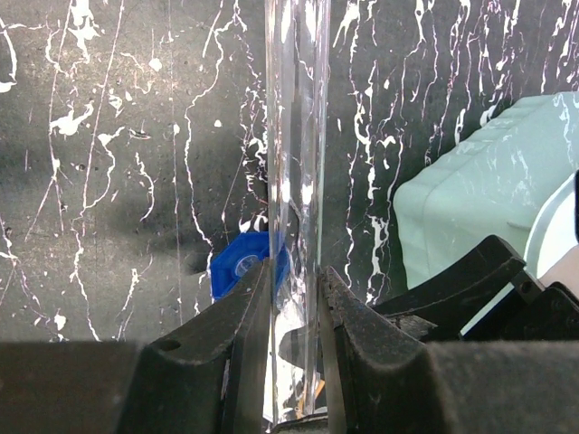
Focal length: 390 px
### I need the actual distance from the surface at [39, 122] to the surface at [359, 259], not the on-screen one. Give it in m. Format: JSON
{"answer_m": 0.267}

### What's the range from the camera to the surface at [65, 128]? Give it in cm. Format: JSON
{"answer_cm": 19.9}

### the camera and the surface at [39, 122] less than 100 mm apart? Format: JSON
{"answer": false}

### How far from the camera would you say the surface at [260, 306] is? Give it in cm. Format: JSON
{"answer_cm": 10.0}

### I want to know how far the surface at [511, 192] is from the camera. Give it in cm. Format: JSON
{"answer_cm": 28.1}

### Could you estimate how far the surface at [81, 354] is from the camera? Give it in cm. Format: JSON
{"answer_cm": 3.3}

